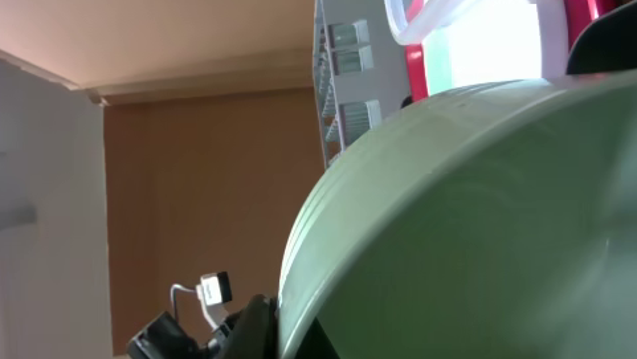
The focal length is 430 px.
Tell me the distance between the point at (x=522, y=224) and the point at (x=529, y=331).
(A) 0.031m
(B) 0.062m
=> A
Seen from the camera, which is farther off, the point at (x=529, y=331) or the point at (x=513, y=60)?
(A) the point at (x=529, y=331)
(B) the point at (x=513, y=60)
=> B
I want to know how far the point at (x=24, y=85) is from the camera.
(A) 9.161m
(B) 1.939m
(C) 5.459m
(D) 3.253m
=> B
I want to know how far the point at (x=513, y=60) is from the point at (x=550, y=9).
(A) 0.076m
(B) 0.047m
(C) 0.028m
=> B
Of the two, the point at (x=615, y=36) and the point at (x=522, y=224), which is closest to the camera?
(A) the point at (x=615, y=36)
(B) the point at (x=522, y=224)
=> B
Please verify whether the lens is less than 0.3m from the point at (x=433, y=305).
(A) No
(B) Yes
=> B
